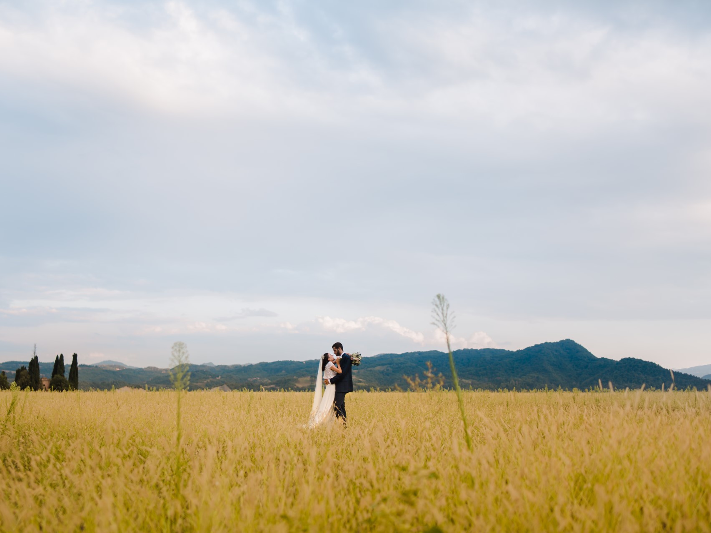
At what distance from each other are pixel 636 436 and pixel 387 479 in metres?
2.89

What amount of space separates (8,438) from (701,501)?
27.9 feet

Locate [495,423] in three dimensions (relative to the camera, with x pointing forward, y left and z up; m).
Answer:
(7.14, -2.38, -2.69)

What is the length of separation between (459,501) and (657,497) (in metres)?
1.55

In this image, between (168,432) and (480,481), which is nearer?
(480,481)

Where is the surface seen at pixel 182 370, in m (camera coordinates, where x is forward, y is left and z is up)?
(3.34, 1.40, -0.85)

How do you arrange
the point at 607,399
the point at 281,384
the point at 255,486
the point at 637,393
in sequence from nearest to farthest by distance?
the point at 255,486
the point at 637,393
the point at 607,399
the point at 281,384

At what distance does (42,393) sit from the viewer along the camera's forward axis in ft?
57.4

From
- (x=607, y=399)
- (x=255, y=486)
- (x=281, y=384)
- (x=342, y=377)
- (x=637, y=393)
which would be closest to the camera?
(x=255, y=486)

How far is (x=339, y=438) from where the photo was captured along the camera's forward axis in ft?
20.6

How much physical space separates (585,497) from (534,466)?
400mm

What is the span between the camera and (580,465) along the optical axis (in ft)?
12.8

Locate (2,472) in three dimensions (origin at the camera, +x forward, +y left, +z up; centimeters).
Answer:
(417, 360, -212)

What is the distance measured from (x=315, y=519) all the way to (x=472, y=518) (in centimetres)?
111

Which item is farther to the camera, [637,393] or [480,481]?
[637,393]

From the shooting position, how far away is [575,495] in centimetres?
352

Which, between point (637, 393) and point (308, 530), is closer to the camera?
point (308, 530)

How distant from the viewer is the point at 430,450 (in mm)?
4618

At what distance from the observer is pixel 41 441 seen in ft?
17.4

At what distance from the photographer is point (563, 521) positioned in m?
2.51

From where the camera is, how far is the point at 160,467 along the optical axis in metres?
4.21

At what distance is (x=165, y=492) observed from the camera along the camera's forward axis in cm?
373

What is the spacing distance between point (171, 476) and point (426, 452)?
297cm
